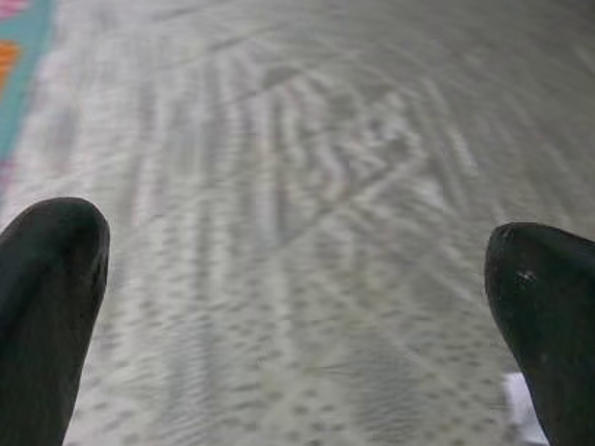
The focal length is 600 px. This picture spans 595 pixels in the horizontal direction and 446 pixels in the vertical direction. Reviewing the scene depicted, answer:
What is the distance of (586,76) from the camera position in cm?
102.8

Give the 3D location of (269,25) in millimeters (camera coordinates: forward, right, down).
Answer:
(851, -41, -285)

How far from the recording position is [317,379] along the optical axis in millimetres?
465

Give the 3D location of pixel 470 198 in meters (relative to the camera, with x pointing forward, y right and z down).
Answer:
(0.685, 0.194, -0.028)

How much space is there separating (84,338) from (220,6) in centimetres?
83.4

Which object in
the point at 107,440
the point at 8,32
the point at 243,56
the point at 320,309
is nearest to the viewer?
the point at 107,440

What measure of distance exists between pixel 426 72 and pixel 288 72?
0.735ft

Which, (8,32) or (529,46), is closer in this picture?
(8,32)

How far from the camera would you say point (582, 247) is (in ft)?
0.275

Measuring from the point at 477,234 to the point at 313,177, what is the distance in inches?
7.18

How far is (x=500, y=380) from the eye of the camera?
513 millimetres

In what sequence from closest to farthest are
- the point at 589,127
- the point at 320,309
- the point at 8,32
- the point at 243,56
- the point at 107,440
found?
the point at 107,440 → the point at 320,309 → the point at 8,32 → the point at 243,56 → the point at 589,127

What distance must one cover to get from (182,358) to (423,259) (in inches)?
10.35

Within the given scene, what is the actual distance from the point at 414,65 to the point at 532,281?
0.838 m

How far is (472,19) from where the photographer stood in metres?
1.067

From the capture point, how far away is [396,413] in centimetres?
46.4

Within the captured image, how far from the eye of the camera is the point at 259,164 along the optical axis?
625 millimetres

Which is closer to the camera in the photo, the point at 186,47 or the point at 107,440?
the point at 107,440

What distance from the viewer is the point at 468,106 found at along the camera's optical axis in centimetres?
83.7

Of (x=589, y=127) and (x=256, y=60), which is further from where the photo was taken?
(x=589, y=127)

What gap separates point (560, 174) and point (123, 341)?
0.593 metres

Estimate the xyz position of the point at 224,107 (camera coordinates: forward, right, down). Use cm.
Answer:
(68.1, -8.5, -13.3)

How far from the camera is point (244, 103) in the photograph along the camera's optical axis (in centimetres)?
69.9
